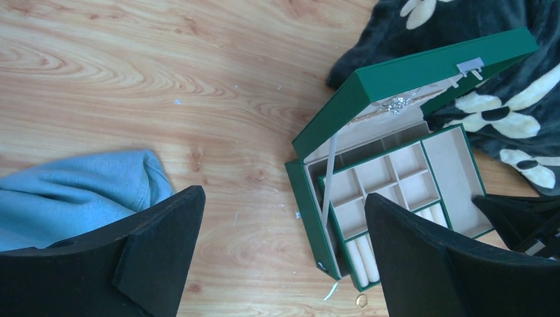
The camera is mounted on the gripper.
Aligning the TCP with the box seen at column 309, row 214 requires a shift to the right.
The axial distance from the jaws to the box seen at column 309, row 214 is 11.7 centimetres.
